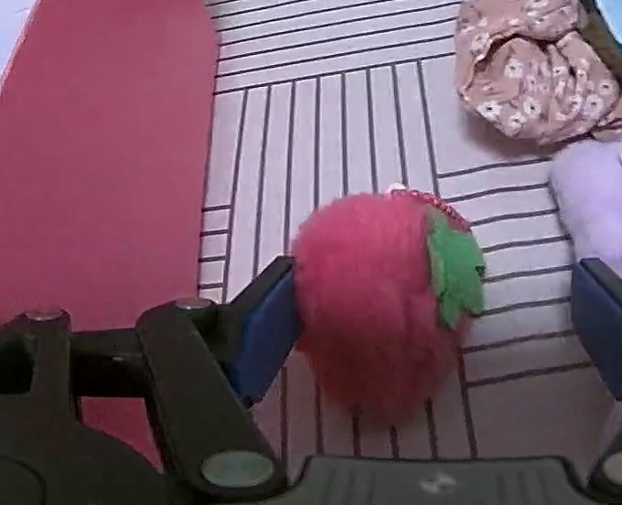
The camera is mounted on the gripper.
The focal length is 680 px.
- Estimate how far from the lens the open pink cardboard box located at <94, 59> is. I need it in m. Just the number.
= 0.169
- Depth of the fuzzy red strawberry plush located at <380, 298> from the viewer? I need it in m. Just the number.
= 0.149
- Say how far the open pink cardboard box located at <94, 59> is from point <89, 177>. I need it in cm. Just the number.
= 3.3
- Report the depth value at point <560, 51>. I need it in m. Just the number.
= 0.203
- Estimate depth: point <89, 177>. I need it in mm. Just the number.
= 160
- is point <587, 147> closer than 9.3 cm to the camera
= no
